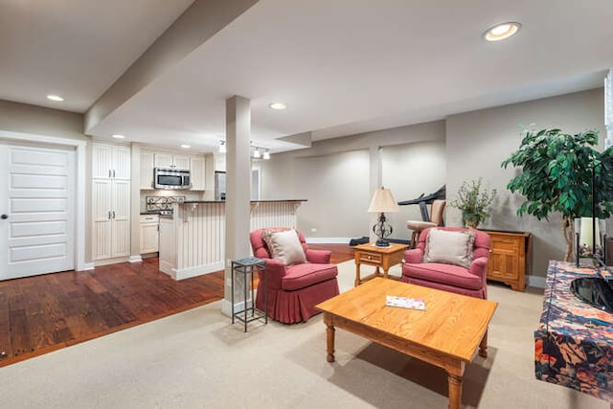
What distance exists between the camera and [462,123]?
173 inches

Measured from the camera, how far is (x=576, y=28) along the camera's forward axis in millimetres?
1773

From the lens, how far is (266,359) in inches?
82.8

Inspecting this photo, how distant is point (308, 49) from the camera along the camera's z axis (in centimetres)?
200

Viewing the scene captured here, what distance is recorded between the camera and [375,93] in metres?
2.89

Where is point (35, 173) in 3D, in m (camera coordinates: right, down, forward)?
(-4.12, -0.47, 4.25)

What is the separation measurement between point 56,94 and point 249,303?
145 inches

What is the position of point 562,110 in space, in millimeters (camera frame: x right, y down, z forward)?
(3357, -1230, 3660)

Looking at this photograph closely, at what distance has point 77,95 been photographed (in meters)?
3.68

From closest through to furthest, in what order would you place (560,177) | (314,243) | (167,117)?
(560,177), (167,117), (314,243)

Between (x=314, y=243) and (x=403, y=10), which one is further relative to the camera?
(x=314, y=243)

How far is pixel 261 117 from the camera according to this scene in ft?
12.2

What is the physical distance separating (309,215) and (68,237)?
502 cm

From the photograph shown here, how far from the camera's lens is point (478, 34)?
6.00 ft

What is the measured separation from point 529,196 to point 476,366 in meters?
2.38

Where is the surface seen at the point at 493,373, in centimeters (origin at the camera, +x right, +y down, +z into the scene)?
(130, 117, 194)

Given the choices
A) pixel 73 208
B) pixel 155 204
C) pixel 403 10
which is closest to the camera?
pixel 403 10

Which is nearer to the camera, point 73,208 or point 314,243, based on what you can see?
point 73,208

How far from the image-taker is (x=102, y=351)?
7.31ft

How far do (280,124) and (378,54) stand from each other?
2.24 m

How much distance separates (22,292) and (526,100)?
7.12 meters

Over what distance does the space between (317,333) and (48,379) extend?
1.94 metres

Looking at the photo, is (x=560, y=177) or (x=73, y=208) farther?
(x=73, y=208)
